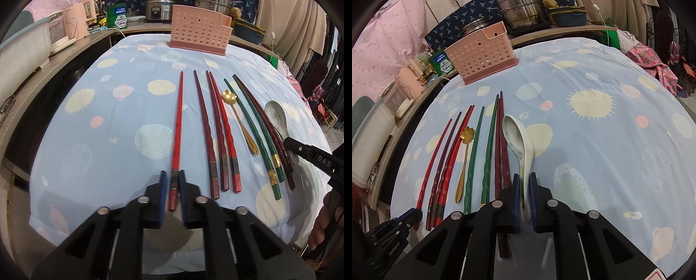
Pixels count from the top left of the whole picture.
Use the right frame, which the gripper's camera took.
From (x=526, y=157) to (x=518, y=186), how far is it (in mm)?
31

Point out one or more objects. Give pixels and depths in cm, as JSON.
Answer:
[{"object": "white ceramic spoon", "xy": [517, 141], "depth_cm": 14.8}]

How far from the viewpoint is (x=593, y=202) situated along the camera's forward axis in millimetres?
96

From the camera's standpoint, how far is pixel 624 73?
6.78 inches

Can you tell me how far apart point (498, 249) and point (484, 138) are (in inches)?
5.71

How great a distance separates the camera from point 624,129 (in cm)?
12.1

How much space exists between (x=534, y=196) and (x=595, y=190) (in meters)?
0.060

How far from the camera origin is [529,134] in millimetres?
162

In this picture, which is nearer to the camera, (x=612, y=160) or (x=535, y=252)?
(x=535, y=252)

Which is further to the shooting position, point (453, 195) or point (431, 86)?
point (431, 86)

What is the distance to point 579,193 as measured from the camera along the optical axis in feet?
0.344

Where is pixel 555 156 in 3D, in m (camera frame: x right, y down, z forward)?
(0.031, 0.011, 0.134)

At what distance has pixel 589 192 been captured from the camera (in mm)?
102

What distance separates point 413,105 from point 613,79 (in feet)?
2.689

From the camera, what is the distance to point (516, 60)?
0.332m

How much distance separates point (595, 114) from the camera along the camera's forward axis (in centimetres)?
14.5

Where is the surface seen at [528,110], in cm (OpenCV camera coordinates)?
(0.6, -4.8, 18.6)

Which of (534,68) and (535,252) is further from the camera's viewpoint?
(534,68)
